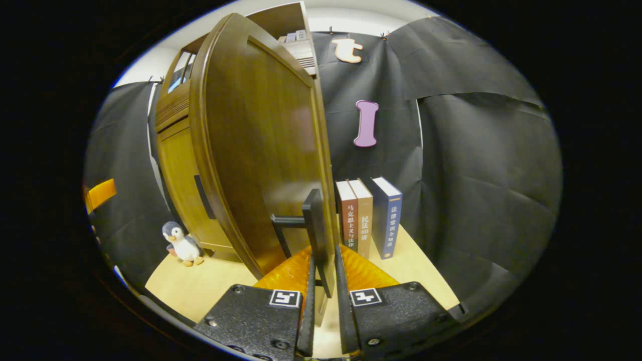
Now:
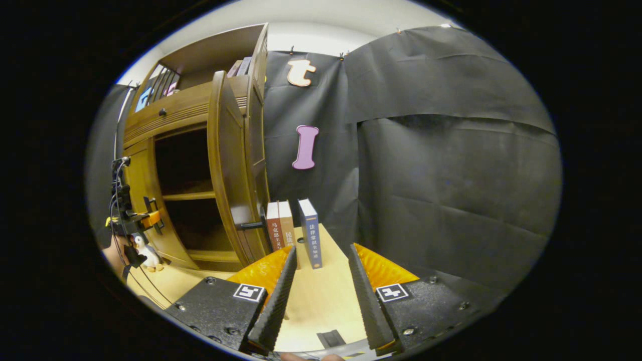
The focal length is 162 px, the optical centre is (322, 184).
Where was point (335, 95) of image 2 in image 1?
[388, 72]
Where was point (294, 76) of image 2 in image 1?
[342, 54]
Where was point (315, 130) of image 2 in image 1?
[375, 106]
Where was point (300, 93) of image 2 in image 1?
[352, 69]
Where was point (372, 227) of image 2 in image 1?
[437, 212]
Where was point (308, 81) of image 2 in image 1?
[358, 58]
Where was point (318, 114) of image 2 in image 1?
[375, 90]
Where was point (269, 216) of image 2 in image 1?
[344, 198]
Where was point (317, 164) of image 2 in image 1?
[379, 142]
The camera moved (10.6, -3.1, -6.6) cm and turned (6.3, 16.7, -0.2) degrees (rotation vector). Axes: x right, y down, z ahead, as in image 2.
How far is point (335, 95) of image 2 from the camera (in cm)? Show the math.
Match in image 1: (388, 72)
Lens distortion: too large to triangulate
Depth ≈ 103.1 cm
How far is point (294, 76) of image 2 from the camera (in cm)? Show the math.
Match in image 1: (342, 54)
Lens distortion: too large to triangulate
Depth ≈ 90.9 cm
